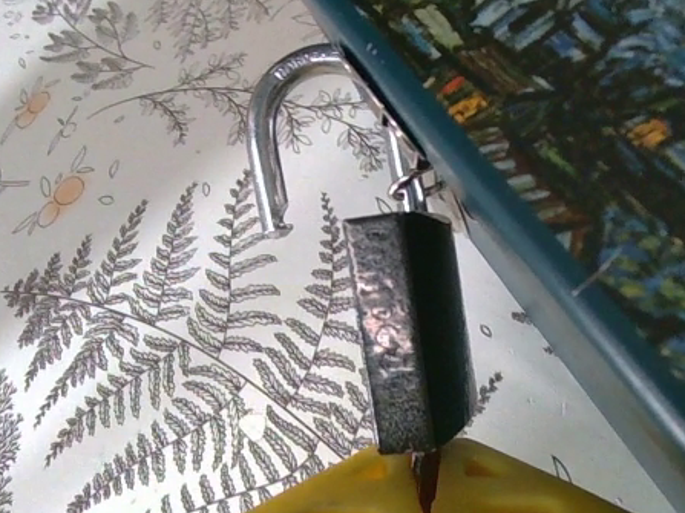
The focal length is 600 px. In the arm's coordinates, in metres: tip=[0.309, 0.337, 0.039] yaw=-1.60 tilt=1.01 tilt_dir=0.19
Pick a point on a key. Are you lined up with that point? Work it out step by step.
Key: pixel (426, 480)
Spot straight below the gripper: (427, 475)
Error right in the image ~ 0.005 m
Error up in the image ~ -0.004 m
Image right, in the arm's axes = (cos(yaw), sin(yaw)) = (cos(-1.60), sin(-1.60)) = (-0.029, -1.000)
Image up, in the arm's axes = (-sin(yaw), cos(yaw)) = (1.000, -0.029)
Move = error right * image right + error up * image up = 0.005 * (-0.029, -1.000) + (-0.004) * (1.000, -0.029) = (-0.004, -0.005) m
New position = tip + move = (0.309, 0.337) + (-0.004, -0.005) = (0.305, 0.332) m
Distance to move = sqrt((-0.004)**2 + (-0.005)**2) = 0.006 m
Lined up (within 0.02 m)? 0.006 < 0.02, so yes
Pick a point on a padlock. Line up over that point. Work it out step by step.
Padlock: pixel (412, 325)
Spot straight below the gripper: (427, 475)
Error right in the image ~ 0.008 m (measured in the arm's xy plane; from this camera angle, the point appears left of the landing spot)
Error up in the image ~ 0.012 m
Image right, in the arm's axes = (cos(yaw), sin(yaw)) = (cos(-1.60), sin(-1.60)) = (-0.029, -1.000)
Image up, in the arm's axes = (-sin(yaw), cos(yaw)) = (1.000, -0.029)
Move = error right * image right + error up * image up = 0.008 * (-0.029, -1.000) + 0.012 * (1.000, -0.029) = (0.012, -0.008) m
New position = tip + move = (0.309, 0.337) + (0.012, -0.008) = (0.321, 0.329) m
Distance to move = sqrt(0.012**2 + (-0.008)**2) = 0.014 m
Lined up to begin with (within 0.02 m)? 0.014 < 0.02, so yes
